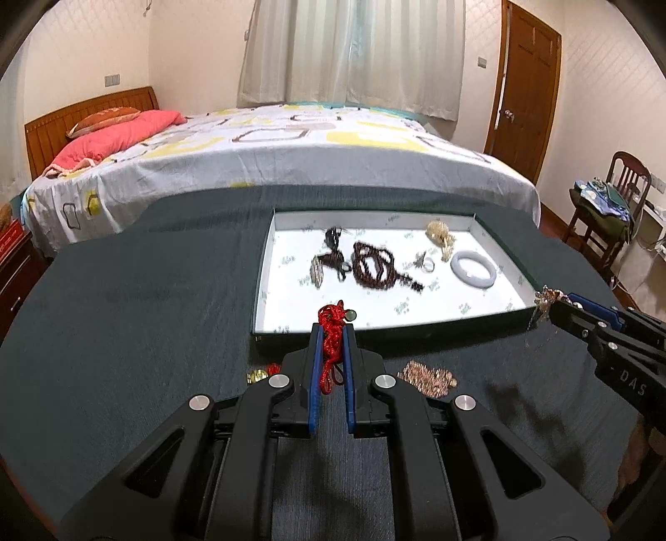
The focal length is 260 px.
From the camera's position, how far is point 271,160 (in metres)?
0.54

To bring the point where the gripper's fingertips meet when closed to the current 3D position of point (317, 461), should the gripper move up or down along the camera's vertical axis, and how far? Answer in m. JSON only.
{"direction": "down", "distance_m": 0.103}

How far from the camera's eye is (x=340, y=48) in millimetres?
1293

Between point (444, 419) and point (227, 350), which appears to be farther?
point (227, 350)

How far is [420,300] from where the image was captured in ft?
0.90

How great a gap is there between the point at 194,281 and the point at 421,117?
2.03 metres

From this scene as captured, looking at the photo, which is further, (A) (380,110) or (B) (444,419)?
(A) (380,110)

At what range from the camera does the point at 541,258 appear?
1.223 feet

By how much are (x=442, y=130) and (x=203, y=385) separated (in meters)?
2.24

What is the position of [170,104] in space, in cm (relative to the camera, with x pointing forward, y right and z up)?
(149.0, -136.1, 137.8)

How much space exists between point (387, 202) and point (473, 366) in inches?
14.43

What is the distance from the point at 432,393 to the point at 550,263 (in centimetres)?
39.2

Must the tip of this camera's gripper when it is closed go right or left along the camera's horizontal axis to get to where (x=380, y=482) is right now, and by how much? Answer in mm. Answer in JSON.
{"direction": "right", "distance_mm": 33}

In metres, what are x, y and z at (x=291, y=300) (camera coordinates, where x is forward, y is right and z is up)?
(0.264, -0.044, -0.033)

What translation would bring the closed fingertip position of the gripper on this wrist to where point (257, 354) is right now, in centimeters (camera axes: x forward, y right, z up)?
(8.2, -6.8, -4.2)

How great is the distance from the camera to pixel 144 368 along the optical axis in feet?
0.60

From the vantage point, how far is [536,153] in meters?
1.77

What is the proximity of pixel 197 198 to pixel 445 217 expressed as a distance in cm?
49.2

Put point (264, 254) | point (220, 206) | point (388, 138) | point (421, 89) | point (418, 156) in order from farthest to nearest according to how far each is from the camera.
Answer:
point (421, 89) > point (388, 138) > point (418, 156) > point (220, 206) > point (264, 254)

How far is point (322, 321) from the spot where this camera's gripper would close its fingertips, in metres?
0.009

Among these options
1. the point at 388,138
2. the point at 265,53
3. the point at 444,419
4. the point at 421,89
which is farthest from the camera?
the point at 421,89

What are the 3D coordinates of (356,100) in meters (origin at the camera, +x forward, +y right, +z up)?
(1.581, 0.170, 1.234)

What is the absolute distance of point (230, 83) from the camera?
1484mm

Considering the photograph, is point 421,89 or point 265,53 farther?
point 421,89

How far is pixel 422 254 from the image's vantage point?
1.109 ft

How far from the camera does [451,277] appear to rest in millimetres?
307

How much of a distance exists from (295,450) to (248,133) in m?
0.83
